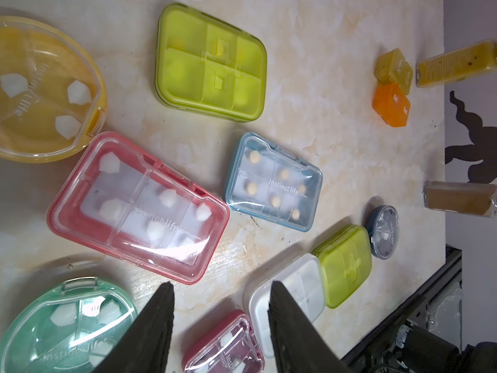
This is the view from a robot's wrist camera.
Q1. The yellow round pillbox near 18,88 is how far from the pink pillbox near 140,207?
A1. roughly 9.5 centimeters

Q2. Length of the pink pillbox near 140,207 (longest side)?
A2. Roughly 11.5 centimeters.

